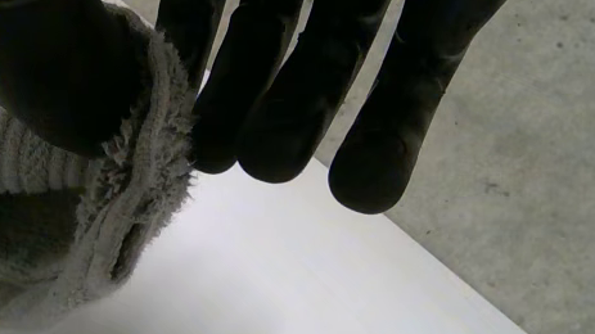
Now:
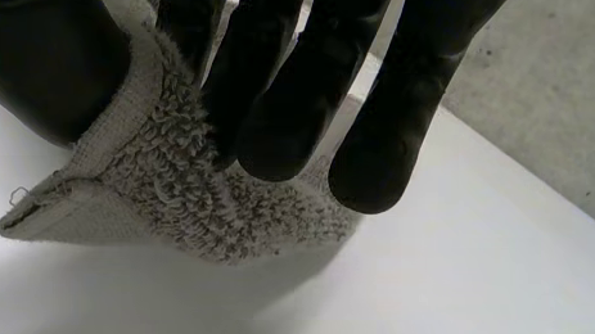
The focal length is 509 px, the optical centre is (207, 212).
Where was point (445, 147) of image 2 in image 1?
[302, 186]
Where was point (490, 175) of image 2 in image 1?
[342, 214]
